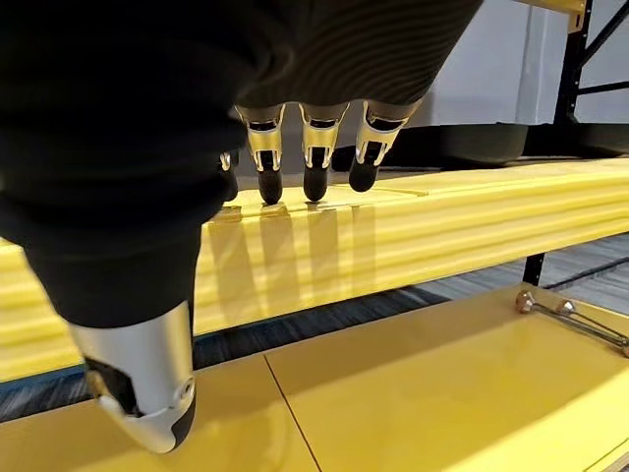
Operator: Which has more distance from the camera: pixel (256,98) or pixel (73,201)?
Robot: pixel (256,98)
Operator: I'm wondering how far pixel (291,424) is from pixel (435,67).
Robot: 49.0 centimeters
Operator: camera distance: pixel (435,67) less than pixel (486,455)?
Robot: yes
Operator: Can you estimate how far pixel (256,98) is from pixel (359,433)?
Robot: 48.0 centimeters
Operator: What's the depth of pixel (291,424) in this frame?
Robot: 46.2 centimeters
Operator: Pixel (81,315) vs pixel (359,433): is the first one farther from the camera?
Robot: no
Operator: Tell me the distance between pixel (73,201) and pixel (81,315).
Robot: 2.4 centimeters
